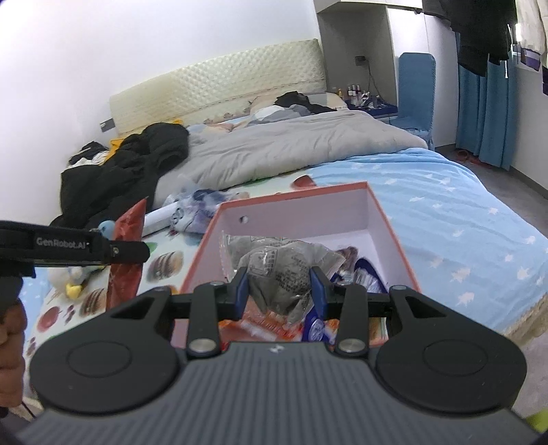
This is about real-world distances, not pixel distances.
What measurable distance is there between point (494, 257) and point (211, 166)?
2.746 feet

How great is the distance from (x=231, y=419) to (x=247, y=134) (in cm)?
110.2

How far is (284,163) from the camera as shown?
818mm

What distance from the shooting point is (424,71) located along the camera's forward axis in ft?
4.00

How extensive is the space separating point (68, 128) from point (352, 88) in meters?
2.52

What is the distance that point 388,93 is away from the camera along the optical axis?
167.3cm

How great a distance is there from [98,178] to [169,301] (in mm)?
880

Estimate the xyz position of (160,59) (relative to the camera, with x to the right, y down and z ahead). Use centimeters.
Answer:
(-95.1, -123.8, 162.3)

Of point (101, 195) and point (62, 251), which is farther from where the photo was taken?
point (101, 195)

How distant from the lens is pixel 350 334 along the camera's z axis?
0.200 feet

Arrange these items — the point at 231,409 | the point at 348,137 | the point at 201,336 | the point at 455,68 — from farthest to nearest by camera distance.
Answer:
the point at 455,68
the point at 348,137
the point at 201,336
the point at 231,409

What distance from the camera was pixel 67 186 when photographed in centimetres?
69.6

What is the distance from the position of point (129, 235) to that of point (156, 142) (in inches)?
30.53

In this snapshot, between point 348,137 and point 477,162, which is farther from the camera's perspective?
point 477,162

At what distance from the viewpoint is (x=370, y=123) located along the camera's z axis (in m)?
0.95

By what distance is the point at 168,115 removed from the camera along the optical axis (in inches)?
70.43

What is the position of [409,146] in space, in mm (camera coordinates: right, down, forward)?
(463, -232, 794)

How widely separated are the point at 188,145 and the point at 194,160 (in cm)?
12.8

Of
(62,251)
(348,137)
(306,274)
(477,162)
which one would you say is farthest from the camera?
(477,162)

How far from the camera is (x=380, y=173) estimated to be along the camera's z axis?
2.307ft

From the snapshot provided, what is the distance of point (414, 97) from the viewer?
141.3cm

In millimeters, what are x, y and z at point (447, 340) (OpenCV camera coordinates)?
(45, 34, 50)

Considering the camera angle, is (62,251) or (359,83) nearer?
(62,251)
